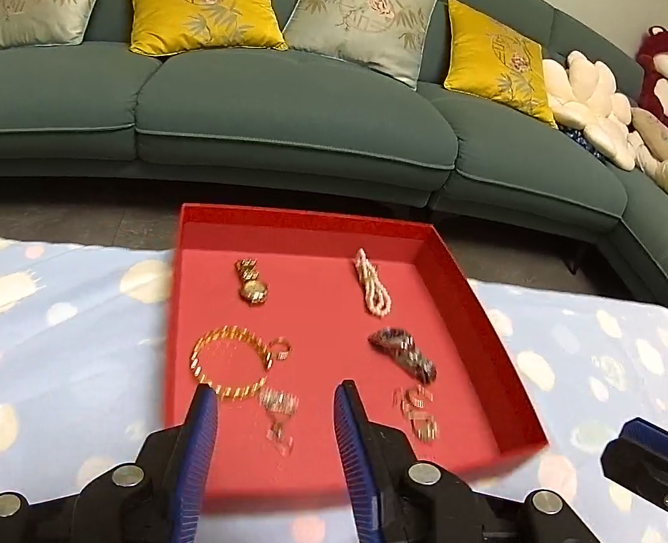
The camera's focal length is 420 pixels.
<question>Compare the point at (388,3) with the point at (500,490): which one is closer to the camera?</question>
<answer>the point at (500,490)</answer>
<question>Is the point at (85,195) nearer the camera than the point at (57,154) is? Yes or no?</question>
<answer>no</answer>
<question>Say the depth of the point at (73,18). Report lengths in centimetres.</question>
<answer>about 80.8 centimeters</answer>
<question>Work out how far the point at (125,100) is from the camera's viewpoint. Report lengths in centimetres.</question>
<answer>about 70.6 centimeters</answer>
